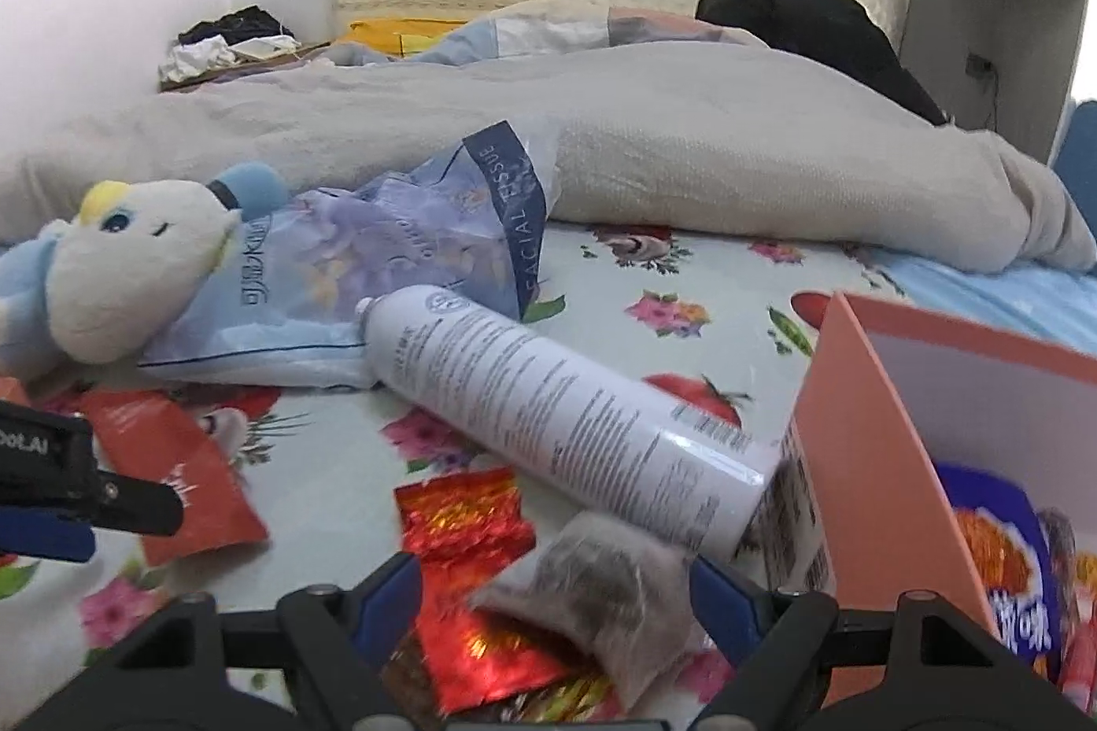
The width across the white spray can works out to 53 mm.
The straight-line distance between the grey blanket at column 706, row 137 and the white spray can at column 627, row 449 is 387 mm.
